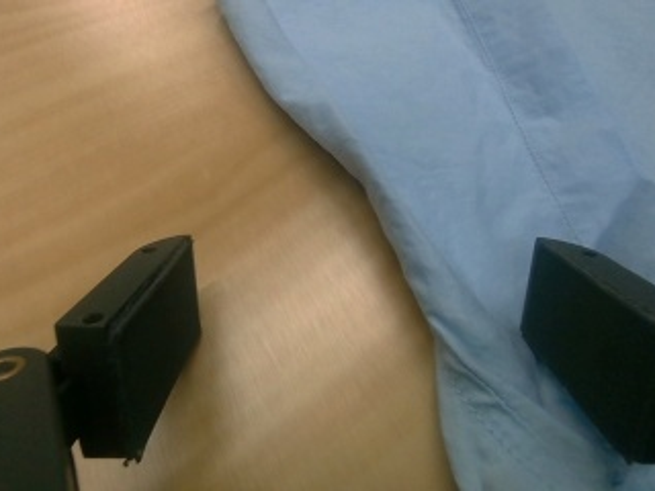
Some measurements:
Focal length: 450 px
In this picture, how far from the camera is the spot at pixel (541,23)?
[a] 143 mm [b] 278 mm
a

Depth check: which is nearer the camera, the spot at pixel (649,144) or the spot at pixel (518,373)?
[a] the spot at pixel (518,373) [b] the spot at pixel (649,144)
a

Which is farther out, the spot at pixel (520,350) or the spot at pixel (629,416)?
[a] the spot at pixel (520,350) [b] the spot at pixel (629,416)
a

